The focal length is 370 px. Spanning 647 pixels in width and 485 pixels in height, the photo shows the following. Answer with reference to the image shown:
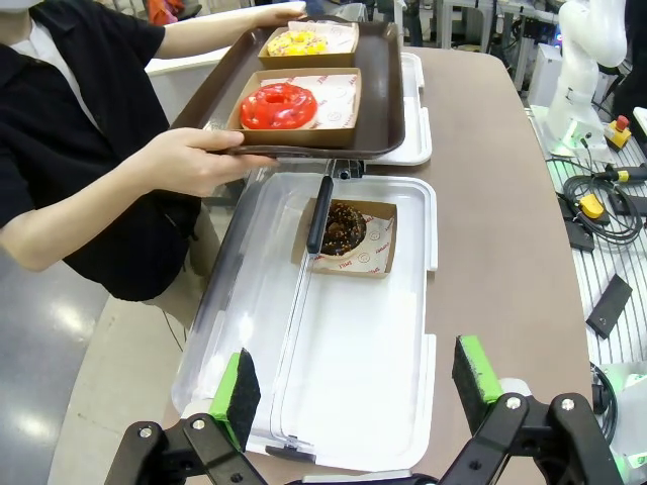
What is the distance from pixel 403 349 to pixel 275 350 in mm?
171

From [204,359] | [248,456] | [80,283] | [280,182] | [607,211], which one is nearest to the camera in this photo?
[248,456]

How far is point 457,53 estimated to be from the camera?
0.921 m

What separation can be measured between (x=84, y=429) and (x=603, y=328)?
1.860 m

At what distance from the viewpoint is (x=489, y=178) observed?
2.055 feet

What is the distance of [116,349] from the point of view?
146.1cm

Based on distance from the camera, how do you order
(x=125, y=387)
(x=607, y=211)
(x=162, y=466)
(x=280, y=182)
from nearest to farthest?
(x=162, y=466), (x=280, y=182), (x=607, y=211), (x=125, y=387)

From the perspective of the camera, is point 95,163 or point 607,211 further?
point 607,211

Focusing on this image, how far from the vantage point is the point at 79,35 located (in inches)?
14.79

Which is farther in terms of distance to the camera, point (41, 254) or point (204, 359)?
point (204, 359)

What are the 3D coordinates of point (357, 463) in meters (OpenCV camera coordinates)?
(0.040, 0.248, 0.370)

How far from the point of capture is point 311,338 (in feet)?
1.597

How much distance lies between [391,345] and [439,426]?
0.126 meters

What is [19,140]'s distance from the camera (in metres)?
0.322

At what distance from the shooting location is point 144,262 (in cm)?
56.9

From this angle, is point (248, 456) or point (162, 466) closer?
point (162, 466)

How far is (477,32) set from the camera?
2126mm

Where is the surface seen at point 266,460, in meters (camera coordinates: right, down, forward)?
(-0.069, 0.262, 0.396)

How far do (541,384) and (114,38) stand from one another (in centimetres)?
80.7

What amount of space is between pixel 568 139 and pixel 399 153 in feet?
1.902

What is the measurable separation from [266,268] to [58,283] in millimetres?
1845

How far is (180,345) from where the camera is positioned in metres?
1.447

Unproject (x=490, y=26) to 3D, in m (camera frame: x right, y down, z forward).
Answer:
(1.038, -1.361, 1.807)
